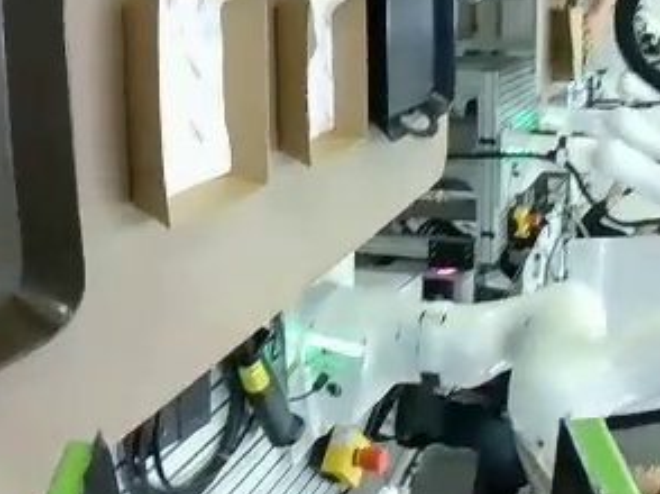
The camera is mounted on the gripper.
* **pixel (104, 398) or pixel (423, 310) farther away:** pixel (423, 310)
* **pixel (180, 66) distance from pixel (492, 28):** 2311 millimeters
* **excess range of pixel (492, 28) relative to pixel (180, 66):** 2129 millimeters
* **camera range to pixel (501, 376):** 1077 millimeters
